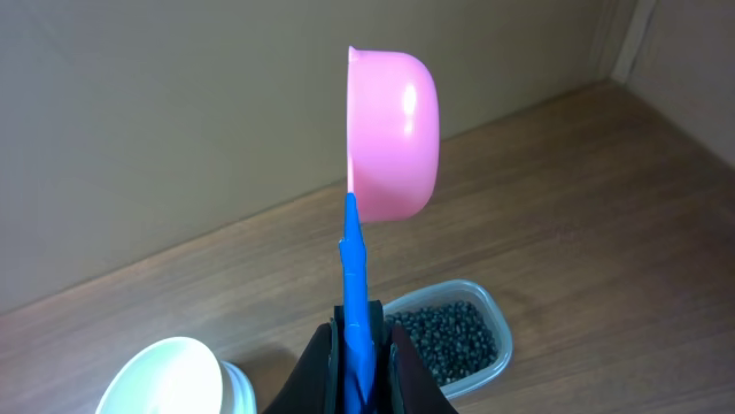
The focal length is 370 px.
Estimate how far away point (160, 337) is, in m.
0.598
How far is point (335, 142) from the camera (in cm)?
62.7
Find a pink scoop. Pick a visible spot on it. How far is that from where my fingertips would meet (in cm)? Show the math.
Where the fingertips would meet: at (362, 343), depth ~ 9.5 cm
Pink scoop: at (392, 91), depth ~ 13.8 cm
Forward = object depth - fingertip depth = 13.8 - 9.5 = 4.3 cm
Right of the fingertips ~ 1.1 cm
Down from the fingertips ~ -7.7 cm
Total distance = sqrt(forward**2 + right**2 + down**2) = sqrt(4.3**2 + 1.1**2 + (-7.7)**2) = 8.9 cm
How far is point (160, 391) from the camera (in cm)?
48.6
